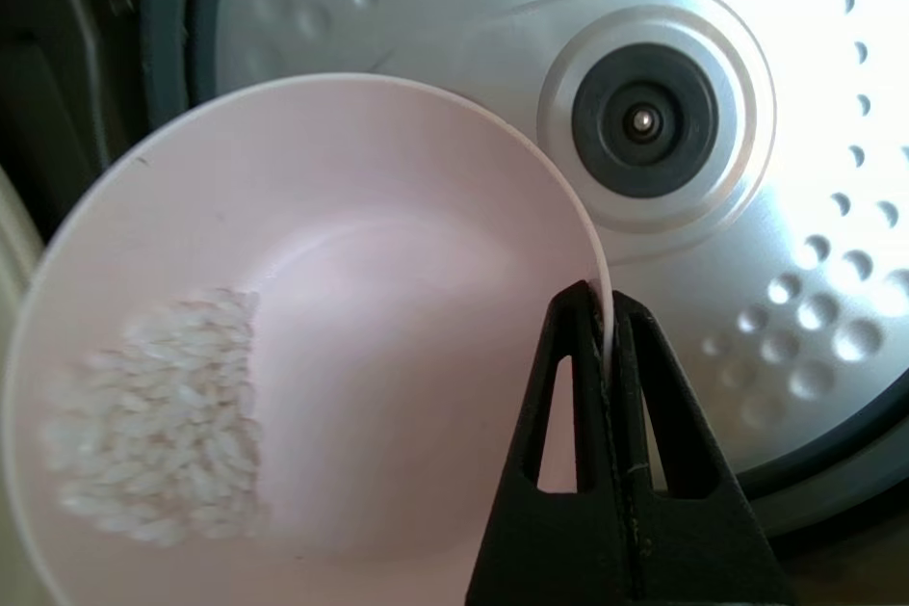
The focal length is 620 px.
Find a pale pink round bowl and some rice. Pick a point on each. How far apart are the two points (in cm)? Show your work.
Pale pink round bowl: at (340, 194), depth: about 17.4 cm
Rice: at (151, 434), depth: about 16.3 cm
Gap across the image: about 8.1 cm
Depth gap = 17.4 - 16.3 = 1.1 cm
Straight-line distance = sqrt(gap across the image^2 + depth gap^2) = sqrt(8.1^2 + 1.1^2) = 8.2 cm
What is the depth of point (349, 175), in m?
0.170
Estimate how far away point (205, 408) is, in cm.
17.3
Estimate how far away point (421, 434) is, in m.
0.183
